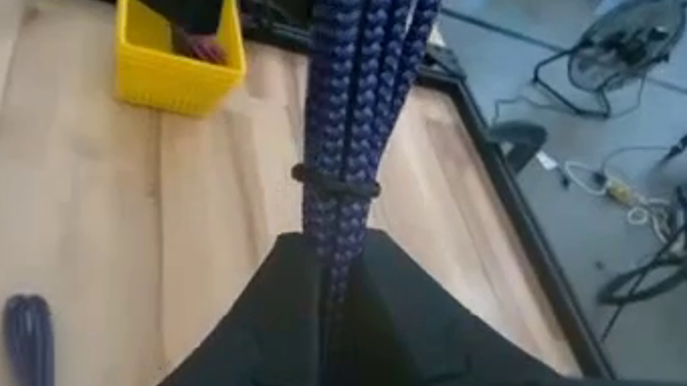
What's the depth to the surface at <528, 150>?
Answer: 33.3 inches
Measured from the camera, is the surface at <273, 296> farther than the surface at <483, 47>? Yes or no?
Answer: no
I want to know how far the surface at <582, 47> is from the camera.
Answer: 123.6 inches
I'm trying to figure out if the surface at <659, 366> or the surface at <364, 51> is closer to the camera. Which?
Answer: the surface at <364, 51>
Distance from the surface at <659, 366> to the surface at <528, 150>?
Answer: 64.2 inches
